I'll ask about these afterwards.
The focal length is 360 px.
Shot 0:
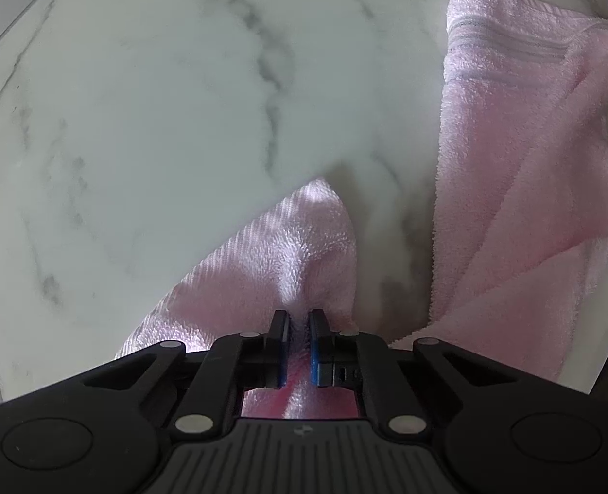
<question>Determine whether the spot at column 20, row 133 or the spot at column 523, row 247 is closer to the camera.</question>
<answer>spot at column 523, row 247</answer>
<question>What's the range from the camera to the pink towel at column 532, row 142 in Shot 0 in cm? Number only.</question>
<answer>15.8</answer>
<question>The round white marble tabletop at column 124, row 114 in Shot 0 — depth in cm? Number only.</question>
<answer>17.8</answer>
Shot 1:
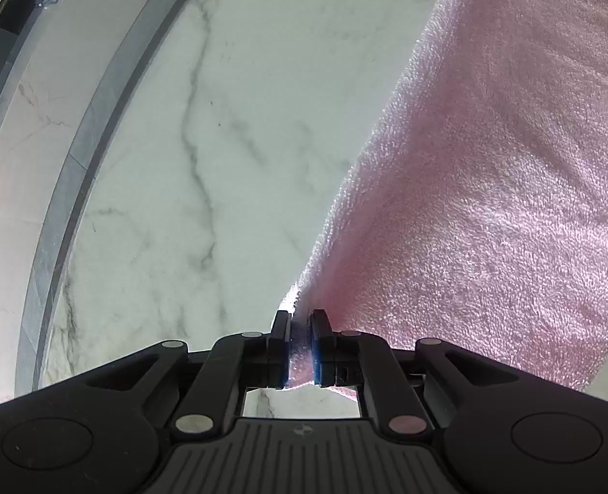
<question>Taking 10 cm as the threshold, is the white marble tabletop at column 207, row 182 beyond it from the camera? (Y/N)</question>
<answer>Y</answer>
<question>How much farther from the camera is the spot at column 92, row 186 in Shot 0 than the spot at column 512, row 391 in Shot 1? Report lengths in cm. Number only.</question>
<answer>10.5</answer>
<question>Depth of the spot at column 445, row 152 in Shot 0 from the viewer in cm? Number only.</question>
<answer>16.7</answer>
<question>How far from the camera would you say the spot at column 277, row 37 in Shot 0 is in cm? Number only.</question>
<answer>18.6</answer>
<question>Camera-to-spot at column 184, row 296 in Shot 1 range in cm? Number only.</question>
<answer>23.1</answer>
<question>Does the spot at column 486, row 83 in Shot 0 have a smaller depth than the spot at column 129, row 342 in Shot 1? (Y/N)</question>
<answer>Y</answer>
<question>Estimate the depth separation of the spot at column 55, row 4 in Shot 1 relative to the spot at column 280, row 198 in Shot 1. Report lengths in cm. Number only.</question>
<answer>53.1</answer>
